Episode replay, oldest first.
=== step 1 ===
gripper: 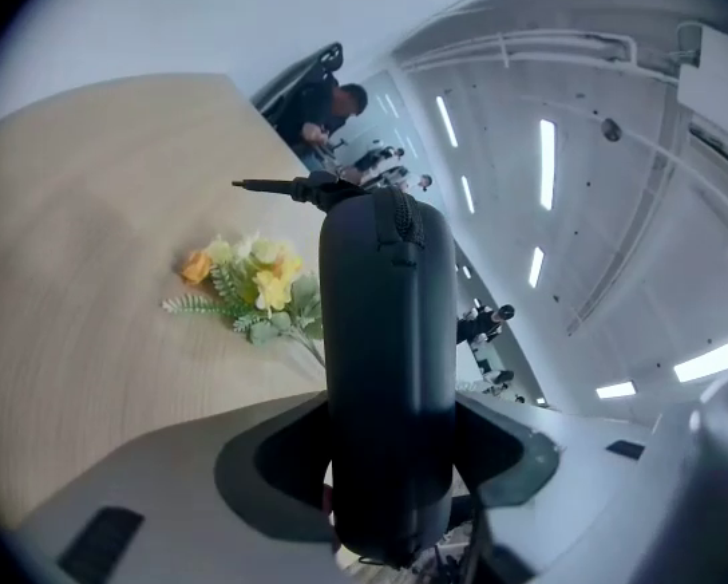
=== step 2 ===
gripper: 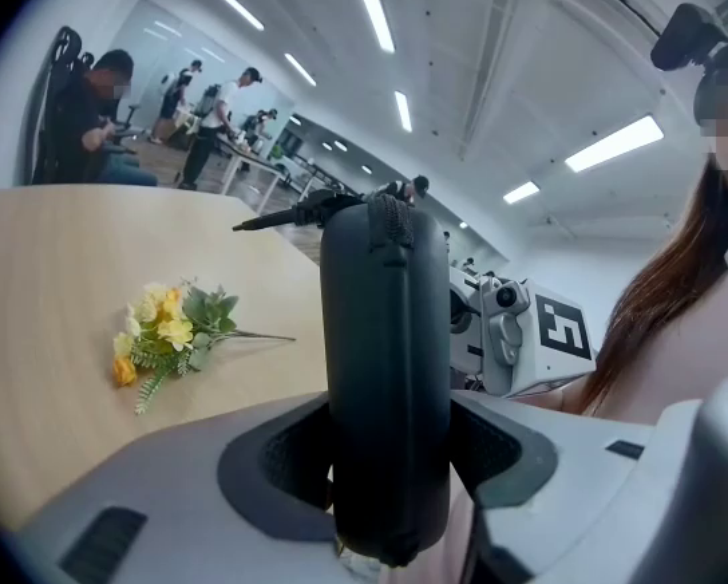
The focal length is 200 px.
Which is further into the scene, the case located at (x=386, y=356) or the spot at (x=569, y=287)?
When the case located at (x=386, y=356) and the spot at (x=569, y=287) are compared by camera distance, the farther is the spot at (x=569, y=287).
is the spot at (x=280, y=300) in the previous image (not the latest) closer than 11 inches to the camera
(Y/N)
Y
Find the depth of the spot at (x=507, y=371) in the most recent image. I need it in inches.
The estimated depth of the spot at (x=507, y=371) in the most recent image from the camera is 4.8 inches.
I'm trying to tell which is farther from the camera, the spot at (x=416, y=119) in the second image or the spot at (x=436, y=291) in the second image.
Comparing how far the spot at (x=416, y=119) in the second image and the spot at (x=436, y=291) in the second image are from the camera, the farther is the spot at (x=416, y=119) in the second image.
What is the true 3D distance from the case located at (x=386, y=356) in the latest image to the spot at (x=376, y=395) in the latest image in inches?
The 3D distance between the case located at (x=386, y=356) in the latest image and the spot at (x=376, y=395) in the latest image comes to 0.7 inches.
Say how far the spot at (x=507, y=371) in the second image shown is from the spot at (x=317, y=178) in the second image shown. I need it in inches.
A straight line from the spot at (x=507, y=371) in the second image shown to the spot at (x=317, y=178) in the second image shown would be 213.2 inches long.
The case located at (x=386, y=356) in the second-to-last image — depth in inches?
The depth at the case located at (x=386, y=356) in the second-to-last image is 3.2 inches.
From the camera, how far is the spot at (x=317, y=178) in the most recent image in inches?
Along the camera's viewing axis, the spot at (x=317, y=178) in the most recent image is 180.1 inches out.
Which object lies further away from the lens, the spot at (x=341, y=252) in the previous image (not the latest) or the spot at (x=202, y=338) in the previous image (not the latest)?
Measured from the camera, the farther of the spot at (x=341, y=252) in the previous image (not the latest) and the spot at (x=202, y=338) in the previous image (not the latest) is the spot at (x=202, y=338) in the previous image (not the latest).
